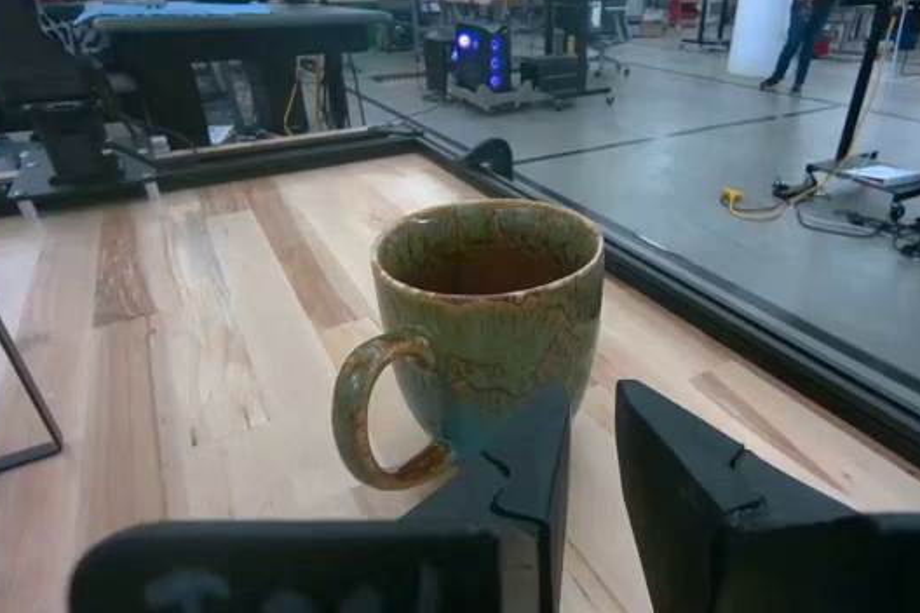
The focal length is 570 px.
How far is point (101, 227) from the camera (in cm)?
54.0
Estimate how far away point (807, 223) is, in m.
2.926
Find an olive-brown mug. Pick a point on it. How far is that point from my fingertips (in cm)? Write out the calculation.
Where the fingertips would meet: at (591, 400), depth ≈ 10.9 cm
Olive-brown mug: at (483, 326), depth ≈ 21.2 cm
Ahead = object depth - fingertip depth = 21.2 - 10.9 = 10.3 cm
Right of the fingertips ≈ -3.0 cm
Down from the fingertips ≈ -1.0 cm
Straight-line distance = √(ahead² + right² + down²) = √(10.3² + (-3.0)² + (-1.0)²) = 10.8 cm
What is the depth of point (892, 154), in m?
3.565
